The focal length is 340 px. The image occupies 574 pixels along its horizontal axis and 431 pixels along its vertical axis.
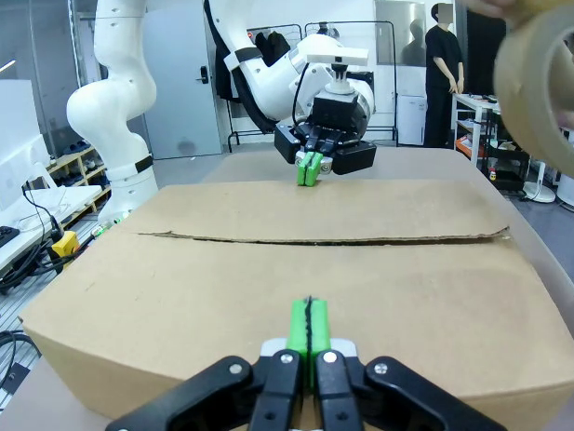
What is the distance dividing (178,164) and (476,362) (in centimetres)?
396.5

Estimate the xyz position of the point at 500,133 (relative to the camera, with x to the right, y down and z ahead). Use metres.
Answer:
(1.738, -0.686, 2.275)

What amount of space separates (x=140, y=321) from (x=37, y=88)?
11.199 feet

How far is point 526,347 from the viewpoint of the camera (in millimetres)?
128

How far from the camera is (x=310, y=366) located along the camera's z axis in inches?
4.58

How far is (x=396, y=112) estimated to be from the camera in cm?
356.5

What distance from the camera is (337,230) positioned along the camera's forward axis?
0.820ft

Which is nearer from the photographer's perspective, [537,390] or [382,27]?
[537,390]

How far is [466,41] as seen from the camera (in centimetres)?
299.5

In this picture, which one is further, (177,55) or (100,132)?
(177,55)

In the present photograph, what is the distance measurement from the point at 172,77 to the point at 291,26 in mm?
1508

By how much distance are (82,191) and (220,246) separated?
997mm

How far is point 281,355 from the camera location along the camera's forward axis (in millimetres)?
109

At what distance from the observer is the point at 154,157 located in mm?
4134

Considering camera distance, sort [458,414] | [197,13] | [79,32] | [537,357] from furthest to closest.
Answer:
1. [197,13]
2. [79,32]
3. [537,357]
4. [458,414]

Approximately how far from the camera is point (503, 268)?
0.610 ft

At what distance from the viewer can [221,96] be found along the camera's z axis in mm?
3684

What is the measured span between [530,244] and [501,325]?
0.310m

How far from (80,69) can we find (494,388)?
3.955m

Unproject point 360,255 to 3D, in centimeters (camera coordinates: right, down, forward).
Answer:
(4.9, 2.7, 21.9)

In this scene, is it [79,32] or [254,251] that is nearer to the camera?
[254,251]

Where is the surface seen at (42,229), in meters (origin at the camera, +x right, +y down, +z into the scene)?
(-0.696, 0.033, 0.764)

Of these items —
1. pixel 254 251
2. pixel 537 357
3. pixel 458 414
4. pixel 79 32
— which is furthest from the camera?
pixel 79 32
